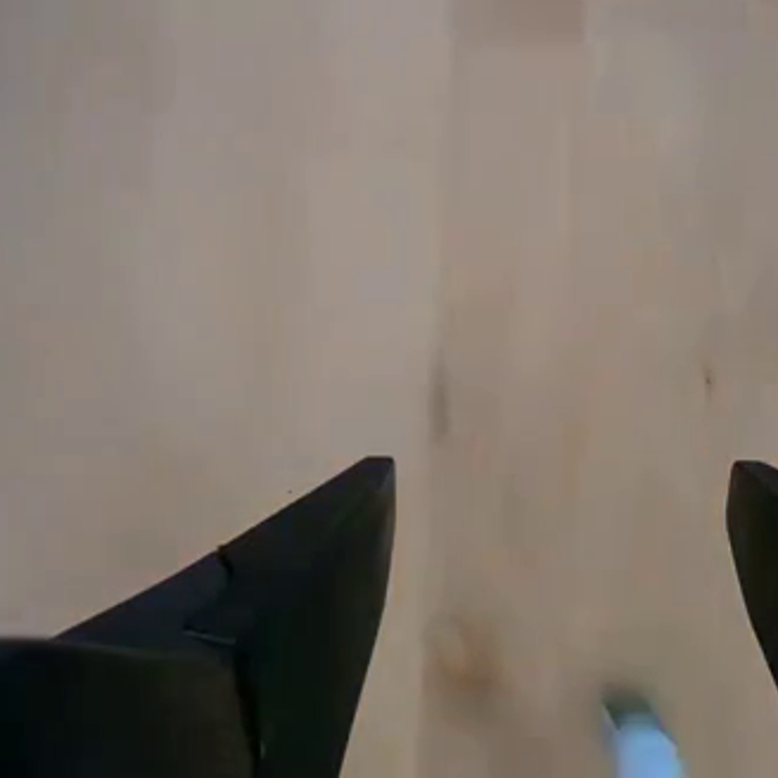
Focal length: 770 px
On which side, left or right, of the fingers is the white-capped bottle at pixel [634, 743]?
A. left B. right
B
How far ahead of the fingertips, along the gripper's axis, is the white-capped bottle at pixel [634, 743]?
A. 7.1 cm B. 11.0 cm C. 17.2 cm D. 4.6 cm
A
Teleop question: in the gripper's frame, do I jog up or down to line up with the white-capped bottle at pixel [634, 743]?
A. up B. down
B
